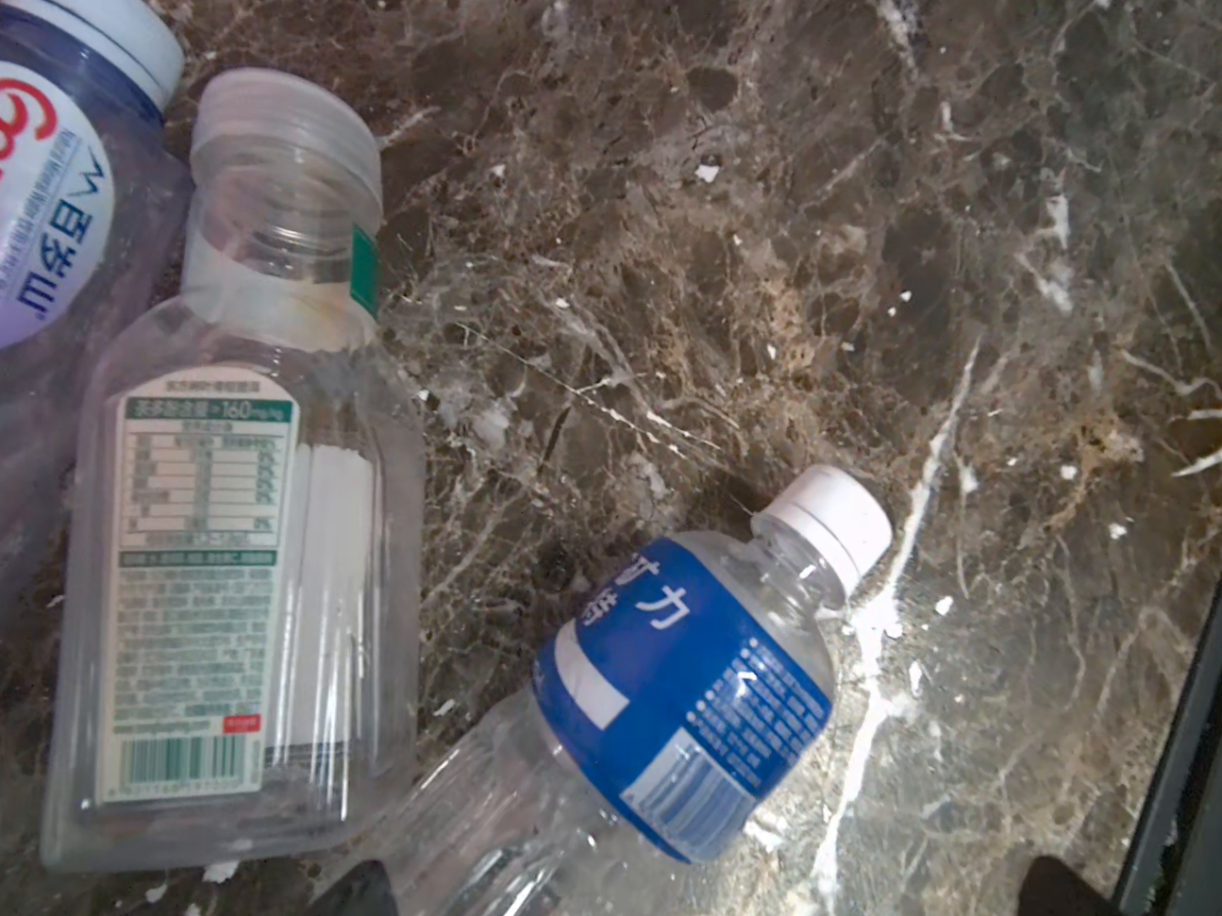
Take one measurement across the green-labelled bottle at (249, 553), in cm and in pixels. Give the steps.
Real size ≈ 16.1 cm
Edges: (219, 860), (297, 79)
Size in the image = √((297 - 219)² + (860 - 79)²) = 785 px
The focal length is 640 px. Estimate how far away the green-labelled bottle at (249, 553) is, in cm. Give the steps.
Depth = focal length × real size / size in the image = 640 × 16.1 / 785 = 13.1 cm
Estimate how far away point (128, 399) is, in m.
0.123
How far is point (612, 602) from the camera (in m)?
0.145
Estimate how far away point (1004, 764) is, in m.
0.209
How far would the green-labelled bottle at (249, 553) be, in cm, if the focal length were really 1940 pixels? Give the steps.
Depth = focal length × real size / size in the image = 1940 × 16.1 / 785 = 39.8 cm
